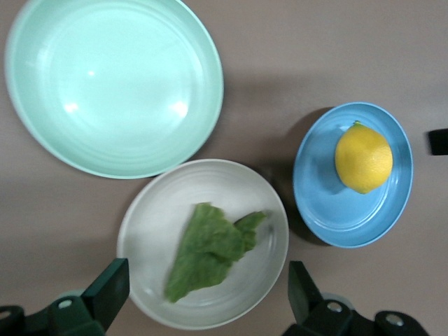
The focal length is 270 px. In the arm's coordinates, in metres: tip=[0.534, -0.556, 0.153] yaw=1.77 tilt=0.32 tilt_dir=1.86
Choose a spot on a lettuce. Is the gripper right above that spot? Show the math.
Lettuce: at (210, 248)
Going straight down, the gripper lands at: (175, 217)
Offset right in the picture ~ 0.038 m
Offset up in the picture ~ -0.035 m
Picture right, in the arm's axes = (cos(yaw), sin(yaw)) = (cos(1.77), sin(1.77)) = (-0.198, 0.980)
Picture up, in the arm's axes = (-sin(yaw), cos(yaw)) = (-0.980, -0.198)
Move = offset right * picture right + offset up * picture up = 0.038 * (-0.198, 0.980) + (-0.035) * (-0.980, -0.198) = (0.027, 0.044) m
Target = tip + move = (0.534, -0.556) + (0.027, 0.044) = (0.561, -0.512) m
Distance to move = sqrt(0.027**2 + 0.044**2) = 0.052 m
Lined up (within 0.02 m)? 0.052 >= 0.02, so no
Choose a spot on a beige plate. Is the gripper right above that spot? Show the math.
Beige plate: at (150, 210)
Going straight down, the gripper lands at: (175, 217)
Offset right in the picture ~ -0.026 m
Offset up in the picture ~ 0.012 m
Picture right, in the arm's axes = (cos(yaw), sin(yaw)) = (cos(1.77), sin(1.77)) = (-0.198, 0.980)
Picture up, in the arm's axes = (-sin(yaw), cos(yaw)) = (-0.980, -0.198)
Move = offset right * picture right + offset up * picture up = -0.026 * (-0.198, 0.980) + 0.012 * (-0.980, -0.198) = (-0.007, -0.028) m
Target = tip + move = (0.534, -0.556) + (-0.007, -0.028) = (0.527, -0.584) m
Distance to move = sqrt((-0.007)**2 + (-0.028)**2) = 0.029 m
Lined up (within 0.02 m)? 0.029 >= 0.02, so no
